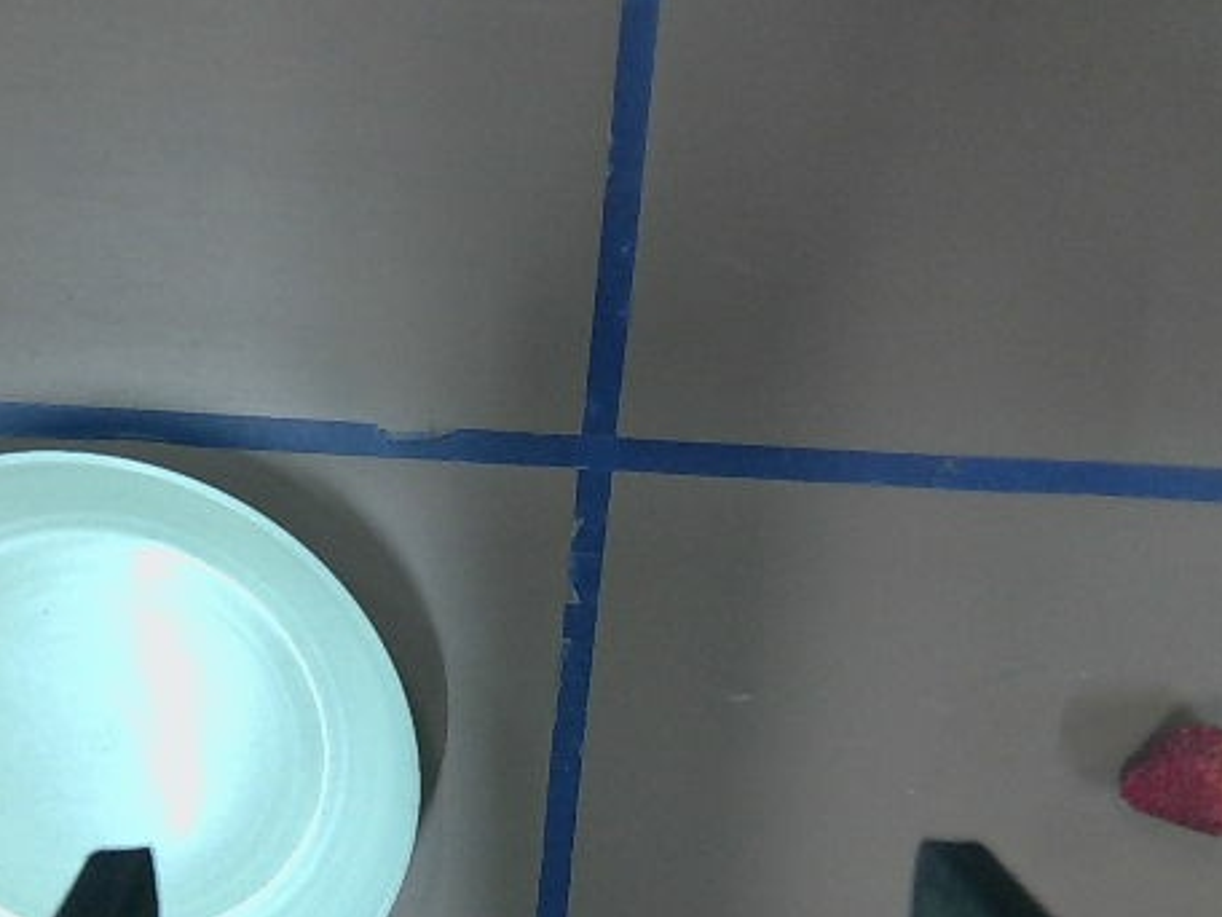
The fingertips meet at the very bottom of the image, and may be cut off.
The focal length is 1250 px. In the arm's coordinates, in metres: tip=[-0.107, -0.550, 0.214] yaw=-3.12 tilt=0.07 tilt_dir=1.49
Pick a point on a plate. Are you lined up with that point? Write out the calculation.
Plate: at (49, 658)
Spot straight below the gripper: (502, 507)
Offset right in the image ≈ -0.136 m
Offset up in the image ≈ -0.044 m
Image right, in the arm's axes = (cos(yaw), sin(yaw)) = (cos(-3.12), sin(-3.12)) = (-1.000, -0.022)
Image up, in the arm's axes = (-sin(yaw), cos(yaw)) = (0.022, -1.000)
Move = offset right × image right + offset up × image up = -0.136 × (-1.000, -0.022) + (-0.044) × (0.022, -1.000) = (0.135, 0.047) m
Goal = tip + move = (-0.107, -0.550) + (0.135, 0.047) = (0.028, -0.503) m
Length of the move = √(0.135² + 0.047²) = 0.143 m
Lined up (within 0.02 m)? 0.143 ≥ 0.02, so no
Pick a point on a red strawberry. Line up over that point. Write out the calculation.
Red strawberry: at (1199, 778)
Spot straight below the gripper: (502, 507)
Offset right in the image ≈ 0.199 m
Offset up in the image ≈ -0.077 m
Image right, in the arm's axes = (cos(yaw), sin(yaw)) = (cos(-3.12), sin(-3.12)) = (-1.000, -0.022)
Image up, in the arm's axes = (-sin(yaw), cos(yaw)) = (0.022, -1.000)
Move = offset right × image right + offset up × image up = 0.199 × (-1.000, -0.022) + (-0.077) × (0.022, -1.000) = (-0.201, 0.073) m
Goal = tip + move = (-0.107, -0.550) + (-0.201, 0.073) = (-0.308, -0.477) m
Length of the move = √((-0.201)² + 0.073²) = 0.214 m
Lined up to begin with (within 0.02 m)? 0.214 ≥ 0.02, so no
